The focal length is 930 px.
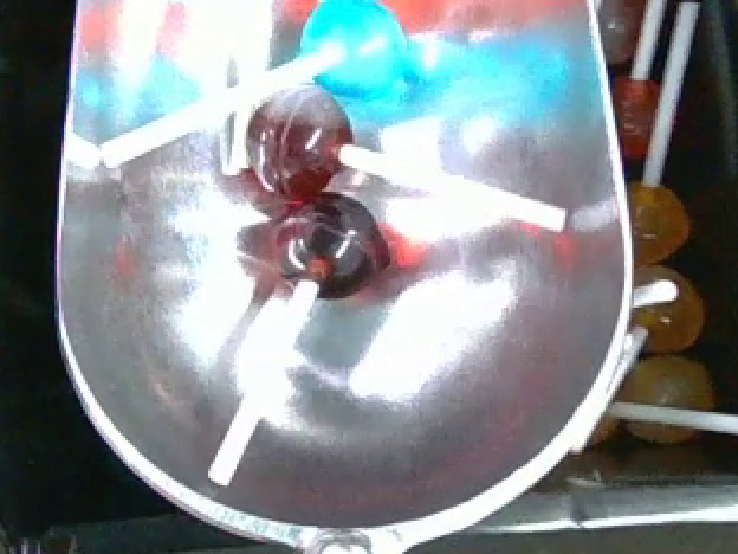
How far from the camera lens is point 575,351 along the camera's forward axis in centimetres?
8.9

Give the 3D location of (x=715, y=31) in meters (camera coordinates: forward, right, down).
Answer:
(0.142, 0.052, -0.037)

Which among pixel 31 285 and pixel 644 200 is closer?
pixel 31 285

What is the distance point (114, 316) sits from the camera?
0.091 metres

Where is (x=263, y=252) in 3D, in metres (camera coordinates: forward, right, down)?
(0.099, -0.011, -0.003)

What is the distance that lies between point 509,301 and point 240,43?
0.141 ft

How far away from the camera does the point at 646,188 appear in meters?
0.155

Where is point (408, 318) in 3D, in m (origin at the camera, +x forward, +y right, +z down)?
(0.097, 0.004, 0.004)

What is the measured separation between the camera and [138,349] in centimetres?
9.1

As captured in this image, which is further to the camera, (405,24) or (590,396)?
(405,24)

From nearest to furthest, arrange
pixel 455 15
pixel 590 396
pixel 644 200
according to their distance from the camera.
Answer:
pixel 590 396 → pixel 455 15 → pixel 644 200

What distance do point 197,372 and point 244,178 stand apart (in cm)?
2.2

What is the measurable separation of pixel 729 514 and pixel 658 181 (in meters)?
0.064

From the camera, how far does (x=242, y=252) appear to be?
0.325 ft

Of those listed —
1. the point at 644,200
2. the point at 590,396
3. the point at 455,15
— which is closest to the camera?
the point at 590,396

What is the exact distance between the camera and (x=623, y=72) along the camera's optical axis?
0.161 meters

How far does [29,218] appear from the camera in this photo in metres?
0.120

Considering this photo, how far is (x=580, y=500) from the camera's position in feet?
0.373

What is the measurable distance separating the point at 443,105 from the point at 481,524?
0.050 metres

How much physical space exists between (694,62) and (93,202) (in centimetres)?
10.0

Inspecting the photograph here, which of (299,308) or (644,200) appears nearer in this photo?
(299,308)

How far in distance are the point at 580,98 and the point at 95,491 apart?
8.3 centimetres

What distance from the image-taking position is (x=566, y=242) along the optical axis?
9.4 centimetres
